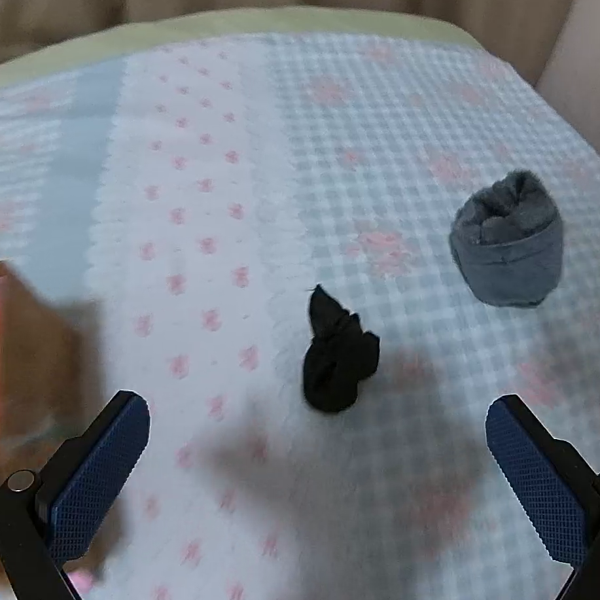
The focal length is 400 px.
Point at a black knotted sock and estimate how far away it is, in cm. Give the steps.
Location: (337, 363)
Opposite edges: (335, 413), (346, 309)
Apparent size = sqrt((346 - 335)**2 + (413 - 309)**2) = 105 px
Actual size ~ 6.1 cm
Depth = focal length * actual size / apparent size = 400 * 6.1 / 105 = 23.2 cm
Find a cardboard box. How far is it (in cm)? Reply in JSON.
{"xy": [44, 340], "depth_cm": 18.5}
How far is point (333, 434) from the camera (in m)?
0.223
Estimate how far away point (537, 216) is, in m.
0.233
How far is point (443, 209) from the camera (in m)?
0.313
